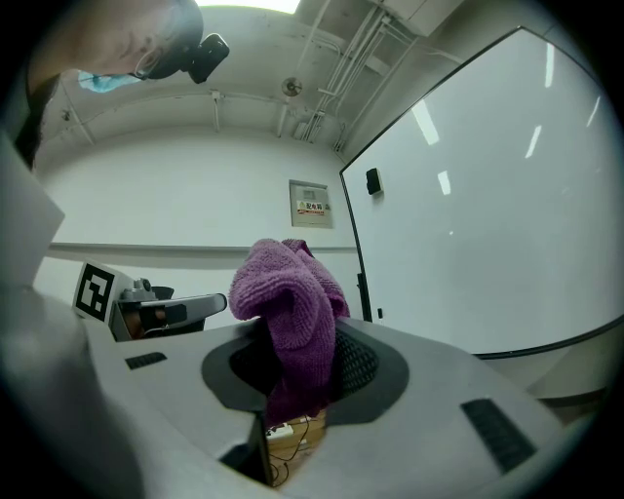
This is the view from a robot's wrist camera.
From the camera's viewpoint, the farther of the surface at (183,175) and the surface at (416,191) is the surface at (183,175).
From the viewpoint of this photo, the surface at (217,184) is 1.22 meters away.
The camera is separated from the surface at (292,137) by 1.74 meters.
